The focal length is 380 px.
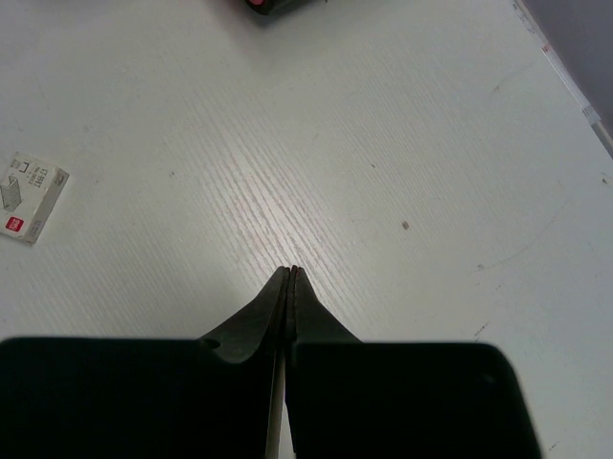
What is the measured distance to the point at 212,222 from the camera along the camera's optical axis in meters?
0.282

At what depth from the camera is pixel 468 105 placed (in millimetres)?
335

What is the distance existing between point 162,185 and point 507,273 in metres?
0.290

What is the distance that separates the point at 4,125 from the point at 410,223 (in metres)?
0.314

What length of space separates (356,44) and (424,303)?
22.9cm

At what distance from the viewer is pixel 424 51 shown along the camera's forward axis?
1.102ft

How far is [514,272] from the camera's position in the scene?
0.318 metres

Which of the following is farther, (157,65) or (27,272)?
(157,65)

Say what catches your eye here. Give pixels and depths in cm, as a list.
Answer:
- small white box [34, 185]: 25.1 cm

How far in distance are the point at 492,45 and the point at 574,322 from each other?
0.263 m

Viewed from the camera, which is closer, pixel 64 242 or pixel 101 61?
pixel 64 242

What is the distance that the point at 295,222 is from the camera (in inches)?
11.52

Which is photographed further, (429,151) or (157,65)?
(429,151)

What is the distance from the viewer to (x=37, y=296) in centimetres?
25.5

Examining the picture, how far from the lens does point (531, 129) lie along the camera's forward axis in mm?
343

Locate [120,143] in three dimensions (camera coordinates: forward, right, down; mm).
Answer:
(279, -140, -69)

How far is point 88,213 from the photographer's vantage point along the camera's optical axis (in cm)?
26.8

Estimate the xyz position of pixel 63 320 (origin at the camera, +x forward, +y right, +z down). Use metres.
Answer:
(0.256, -0.168, 0.059)
